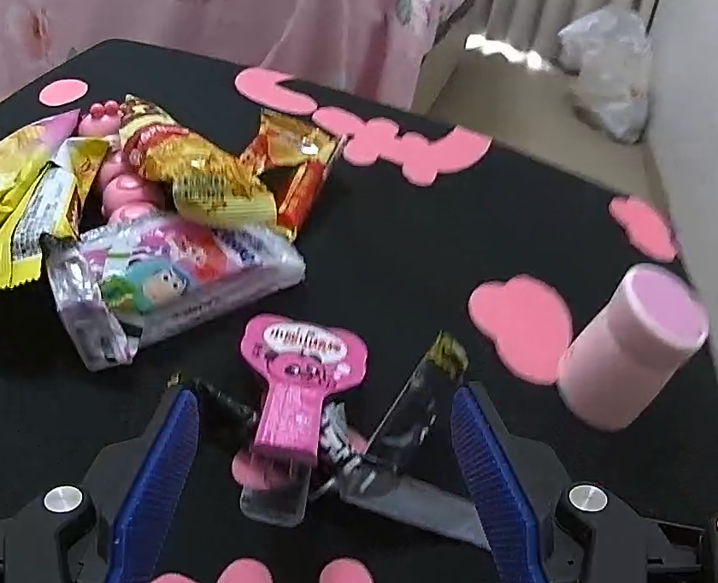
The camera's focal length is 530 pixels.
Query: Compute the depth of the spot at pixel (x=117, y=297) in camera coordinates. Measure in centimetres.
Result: 19.1 centimetres
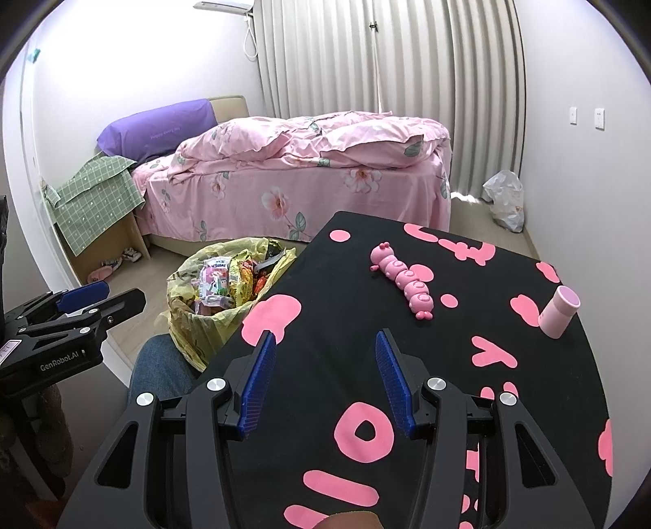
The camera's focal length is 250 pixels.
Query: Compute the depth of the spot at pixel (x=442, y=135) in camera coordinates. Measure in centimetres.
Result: 94.1 centimetres
